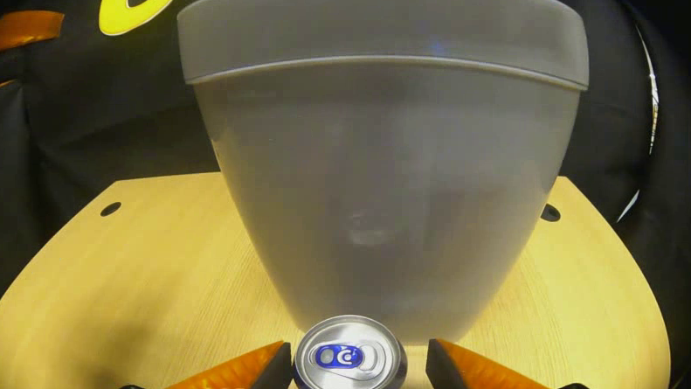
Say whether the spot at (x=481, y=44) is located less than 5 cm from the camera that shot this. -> No
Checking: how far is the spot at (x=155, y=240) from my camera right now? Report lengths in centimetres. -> 37.6 cm.
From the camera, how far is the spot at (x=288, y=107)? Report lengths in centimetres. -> About 10.4 cm from the camera.
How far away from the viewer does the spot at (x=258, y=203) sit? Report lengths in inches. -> 5.5 in or so.
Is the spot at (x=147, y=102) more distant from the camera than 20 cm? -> Yes
